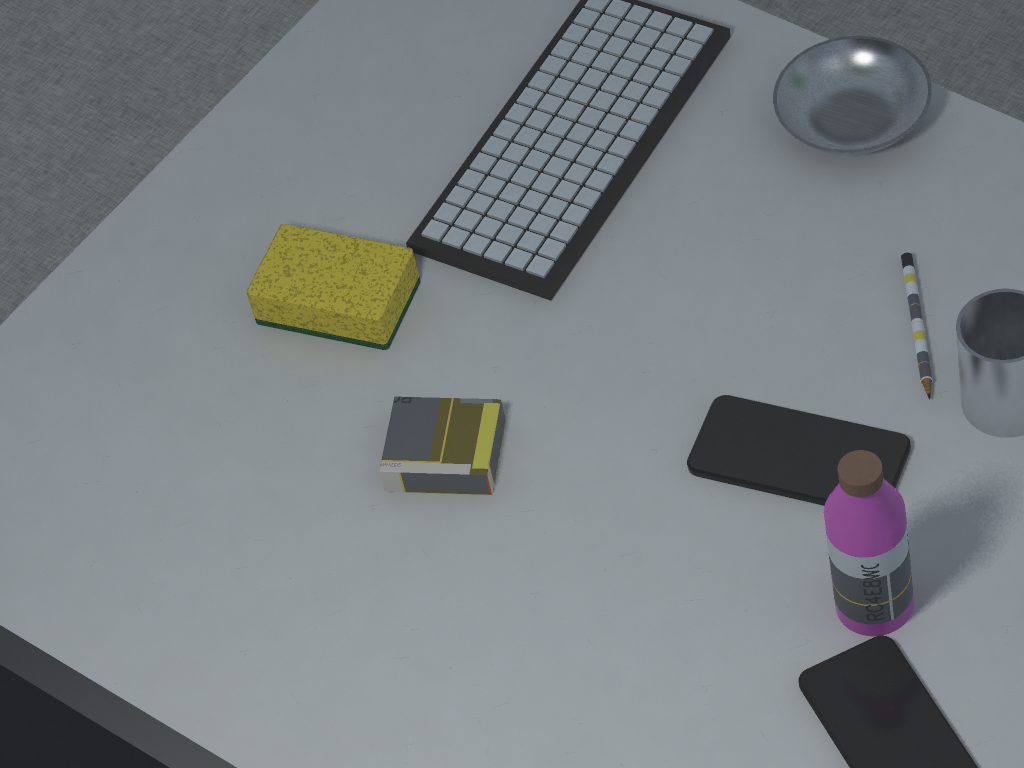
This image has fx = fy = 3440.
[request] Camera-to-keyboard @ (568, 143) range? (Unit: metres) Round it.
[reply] 2.7 meters.
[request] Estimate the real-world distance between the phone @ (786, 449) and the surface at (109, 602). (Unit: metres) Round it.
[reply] Just about 0.5 meters.
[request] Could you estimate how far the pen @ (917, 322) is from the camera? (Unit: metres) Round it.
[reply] It's roughly 2.6 meters from the lens.
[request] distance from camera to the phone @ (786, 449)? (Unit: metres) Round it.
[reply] Roughly 2.5 meters.
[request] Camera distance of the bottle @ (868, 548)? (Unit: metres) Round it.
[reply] That's 2.3 meters.
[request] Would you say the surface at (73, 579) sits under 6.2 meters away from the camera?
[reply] yes
